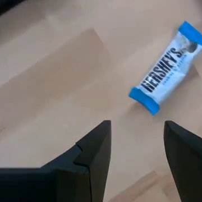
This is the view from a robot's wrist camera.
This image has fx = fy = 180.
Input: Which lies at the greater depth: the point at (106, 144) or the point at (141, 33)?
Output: The farther one is the point at (141, 33).
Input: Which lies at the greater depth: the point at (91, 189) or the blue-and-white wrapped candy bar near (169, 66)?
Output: The farther one is the blue-and-white wrapped candy bar near (169, 66).
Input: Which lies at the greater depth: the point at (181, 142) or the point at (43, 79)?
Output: The farther one is the point at (43, 79).
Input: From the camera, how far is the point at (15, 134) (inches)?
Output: I'd estimate 7.8 in.
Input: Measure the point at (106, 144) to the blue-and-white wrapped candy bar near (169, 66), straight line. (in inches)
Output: About 4.8 in.
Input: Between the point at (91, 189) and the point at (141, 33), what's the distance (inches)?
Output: Approximately 6.3 in.
